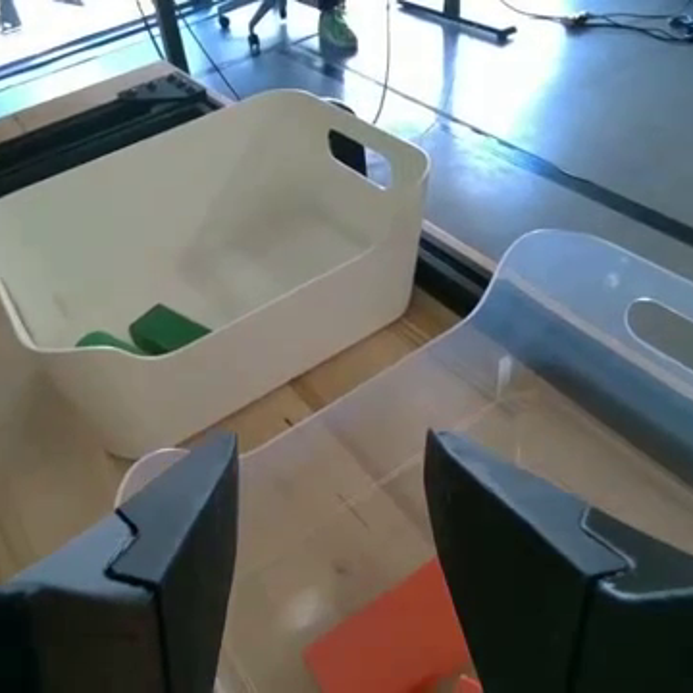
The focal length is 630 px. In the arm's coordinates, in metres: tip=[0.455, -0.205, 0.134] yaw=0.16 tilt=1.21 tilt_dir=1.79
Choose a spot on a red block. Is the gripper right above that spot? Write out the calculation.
Red block: pixel (393, 620)
Spot straight below the gripper: below the picture
Error right in the picture ≈ 0.009 m
Error up in the picture ≈ 0.025 m
Picture right, in the arm's axes = (cos(yaw), sin(yaw)) = (cos(0.16), sin(0.16)) = (0.987, 0.159)
Picture up, in the arm's axes = (-sin(yaw), cos(yaw)) = (-0.159, 0.987)
Move = error right × picture right + error up × picture up = 0.009 × (0.987, 0.159) + 0.025 × (-0.159, 0.987) = (0.005, 0.026) m
Target = tip + move = (0.455, -0.205) + (0.005, 0.026) = (0.460, -0.179) m
Distance to move = √(0.005² + 0.026²) = 0.026 m
Lined up (within 0.02 m)? 0.026 ≥ 0.02, so no
